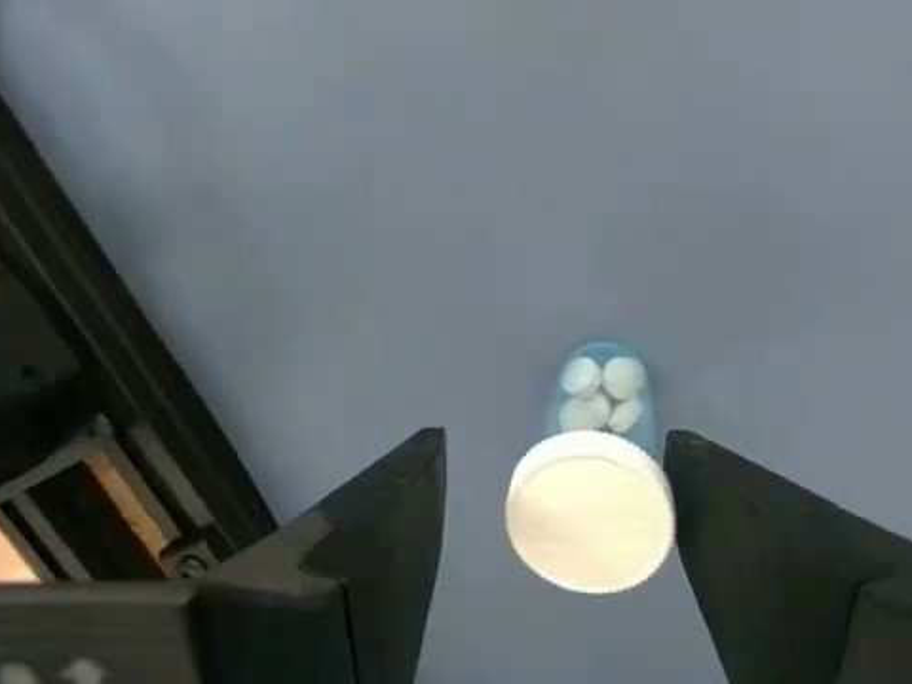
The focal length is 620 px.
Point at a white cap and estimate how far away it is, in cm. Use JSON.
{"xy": [591, 502], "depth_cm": 9.3}
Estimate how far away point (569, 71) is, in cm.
13.4
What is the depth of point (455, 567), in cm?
18.7
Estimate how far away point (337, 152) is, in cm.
15.0
